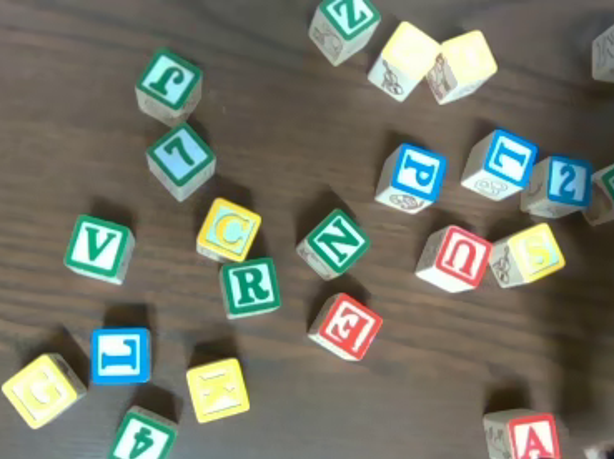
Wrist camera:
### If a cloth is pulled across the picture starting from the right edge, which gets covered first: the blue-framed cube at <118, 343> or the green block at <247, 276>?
The green block.

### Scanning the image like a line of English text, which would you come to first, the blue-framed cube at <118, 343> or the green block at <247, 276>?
The blue-framed cube.

